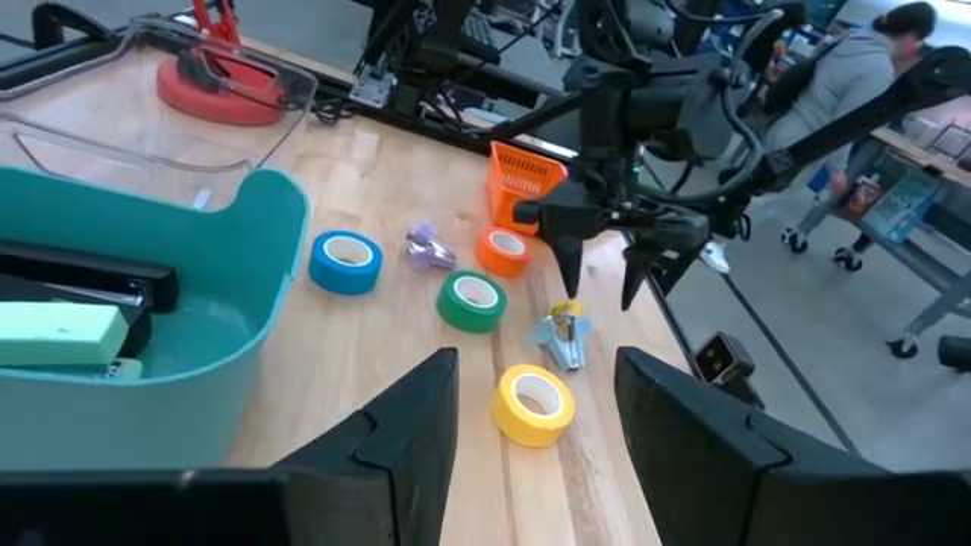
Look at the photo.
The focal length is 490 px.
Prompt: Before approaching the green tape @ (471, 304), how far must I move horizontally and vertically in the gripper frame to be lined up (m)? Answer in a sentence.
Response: It's 0.028 m left and 0.115 m down.

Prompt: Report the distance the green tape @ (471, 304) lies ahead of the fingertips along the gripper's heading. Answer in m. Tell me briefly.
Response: Approximately 0.305 m.

